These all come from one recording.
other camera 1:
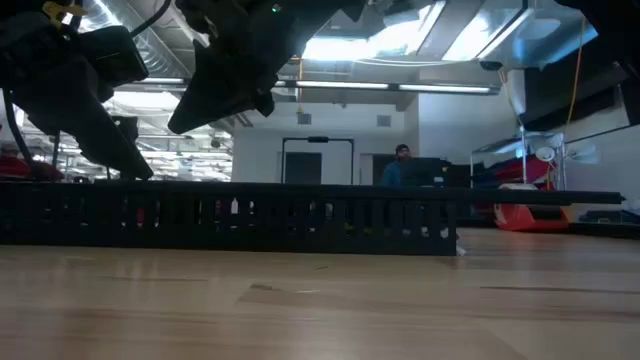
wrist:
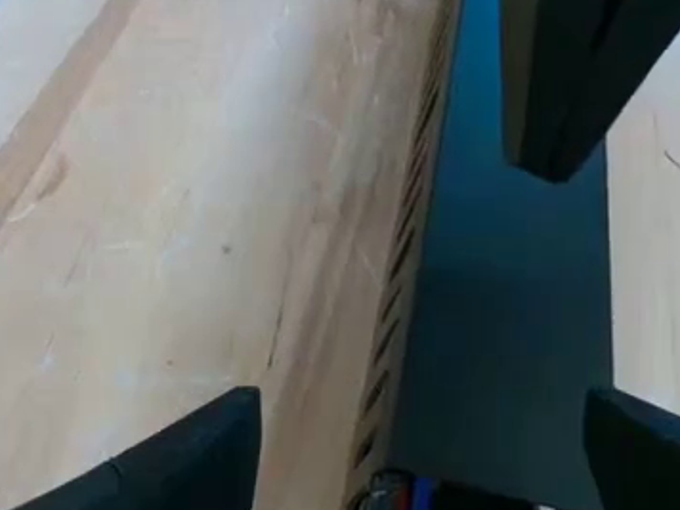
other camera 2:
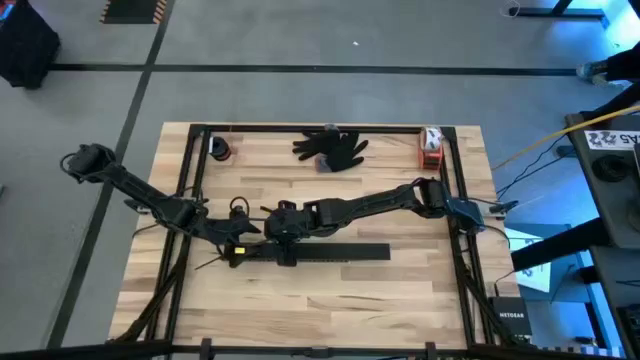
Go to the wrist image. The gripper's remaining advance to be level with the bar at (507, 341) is 3 cm.
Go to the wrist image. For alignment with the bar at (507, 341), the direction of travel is right.
